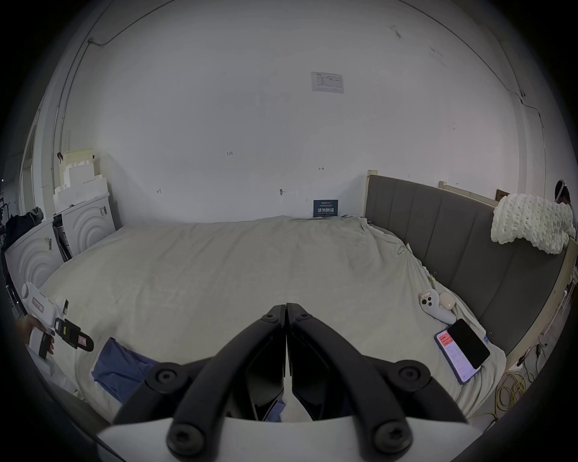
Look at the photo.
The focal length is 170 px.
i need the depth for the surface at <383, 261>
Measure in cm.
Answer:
58.3 cm
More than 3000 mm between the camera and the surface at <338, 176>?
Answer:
Nope
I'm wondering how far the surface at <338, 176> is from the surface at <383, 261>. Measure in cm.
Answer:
73.4 cm
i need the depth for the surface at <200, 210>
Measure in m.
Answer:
1.170 m
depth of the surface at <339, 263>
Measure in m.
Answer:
0.602 m
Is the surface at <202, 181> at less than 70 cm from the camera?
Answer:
Nope
